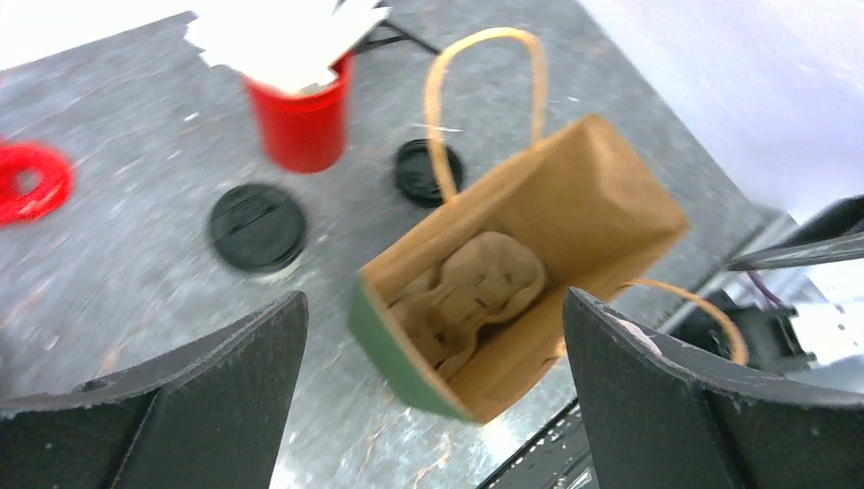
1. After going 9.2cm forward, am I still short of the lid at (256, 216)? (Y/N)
Y
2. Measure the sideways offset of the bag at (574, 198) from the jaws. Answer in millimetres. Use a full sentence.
Centering the tool tip on the bag at (574, 198) calls for a sideways translation of 120mm to the right.
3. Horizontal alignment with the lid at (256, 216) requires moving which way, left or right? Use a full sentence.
The lid at (256, 216) lies to the gripper's left.
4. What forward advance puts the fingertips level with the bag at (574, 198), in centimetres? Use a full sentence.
The approach-axis offset between the TCP and the bag at (574, 198) is 19.3cm.
